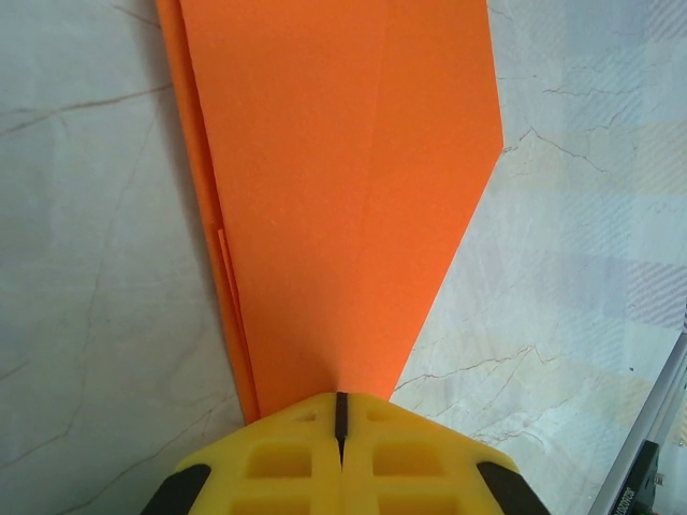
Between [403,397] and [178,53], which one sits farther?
[403,397]

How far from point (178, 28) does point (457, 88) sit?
7.4cm

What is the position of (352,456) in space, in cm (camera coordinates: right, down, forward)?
(0.2, 3.0, 6.4)

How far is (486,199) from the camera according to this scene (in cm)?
13.1

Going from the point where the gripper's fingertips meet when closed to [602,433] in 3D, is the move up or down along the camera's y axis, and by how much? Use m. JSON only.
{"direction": "down", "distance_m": 0.080}

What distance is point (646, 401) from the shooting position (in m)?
0.374

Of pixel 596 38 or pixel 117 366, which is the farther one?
pixel 596 38

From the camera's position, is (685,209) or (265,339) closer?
(265,339)

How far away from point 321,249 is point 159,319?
3.2cm

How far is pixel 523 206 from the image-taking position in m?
0.150

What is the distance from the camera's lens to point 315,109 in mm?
78

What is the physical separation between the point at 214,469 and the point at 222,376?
0.057ft

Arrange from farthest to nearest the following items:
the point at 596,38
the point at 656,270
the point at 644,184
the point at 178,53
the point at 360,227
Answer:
the point at 656,270 > the point at 644,184 > the point at 596,38 > the point at 360,227 > the point at 178,53

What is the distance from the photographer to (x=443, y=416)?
0.130m

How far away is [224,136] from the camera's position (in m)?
0.066

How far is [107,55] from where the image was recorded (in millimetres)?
57

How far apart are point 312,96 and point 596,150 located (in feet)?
0.576

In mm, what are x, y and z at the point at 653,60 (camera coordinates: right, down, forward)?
(185, -116, 244)

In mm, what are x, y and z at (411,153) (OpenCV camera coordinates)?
(18, -25, 101)

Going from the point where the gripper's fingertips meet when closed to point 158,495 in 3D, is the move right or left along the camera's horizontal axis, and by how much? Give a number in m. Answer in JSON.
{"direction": "left", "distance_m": 0.024}

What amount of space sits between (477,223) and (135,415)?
10.4 centimetres

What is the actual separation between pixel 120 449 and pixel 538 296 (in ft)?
0.515

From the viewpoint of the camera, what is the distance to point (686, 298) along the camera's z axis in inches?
18.02

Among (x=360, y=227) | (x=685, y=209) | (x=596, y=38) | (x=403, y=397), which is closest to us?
(x=360, y=227)

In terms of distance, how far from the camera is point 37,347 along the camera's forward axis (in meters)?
0.055

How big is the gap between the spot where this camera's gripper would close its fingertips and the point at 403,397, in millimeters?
27

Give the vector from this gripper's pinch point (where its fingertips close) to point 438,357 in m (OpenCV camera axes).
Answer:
(0.029, -0.006, 0.031)
